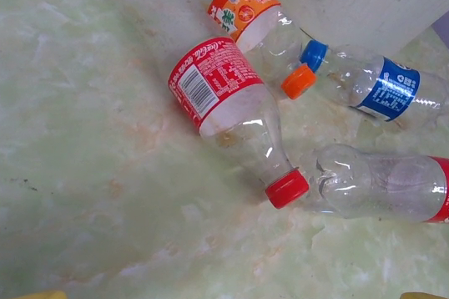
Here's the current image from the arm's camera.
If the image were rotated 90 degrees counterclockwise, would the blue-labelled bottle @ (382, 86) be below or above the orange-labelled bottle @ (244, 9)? Above
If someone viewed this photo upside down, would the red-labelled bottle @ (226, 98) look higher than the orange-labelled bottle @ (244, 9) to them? Yes
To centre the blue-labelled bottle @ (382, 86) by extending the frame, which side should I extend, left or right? Right
